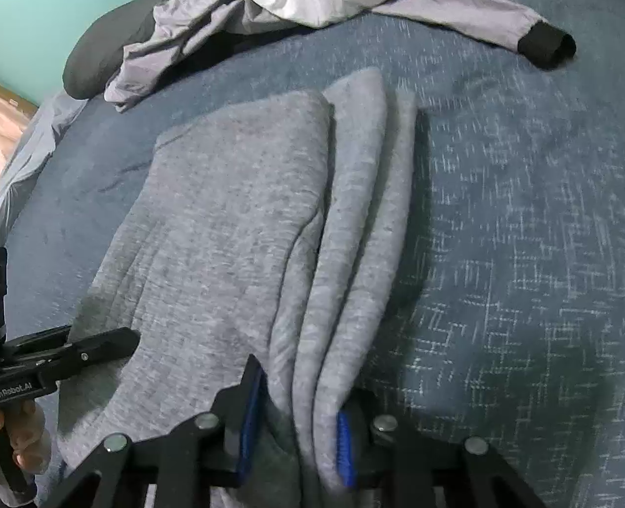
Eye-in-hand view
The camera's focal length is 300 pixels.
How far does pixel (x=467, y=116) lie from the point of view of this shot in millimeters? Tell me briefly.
184 millimetres, roughly.
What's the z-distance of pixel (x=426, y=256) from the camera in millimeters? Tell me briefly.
152 millimetres, roughly.
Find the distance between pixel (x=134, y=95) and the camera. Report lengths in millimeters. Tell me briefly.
Maybe 408 millimetres.
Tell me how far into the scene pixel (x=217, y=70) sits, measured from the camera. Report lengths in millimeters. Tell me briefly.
I'd say 372 millimetres.
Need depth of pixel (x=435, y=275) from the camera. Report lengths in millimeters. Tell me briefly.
Maybe 146 millimetres.
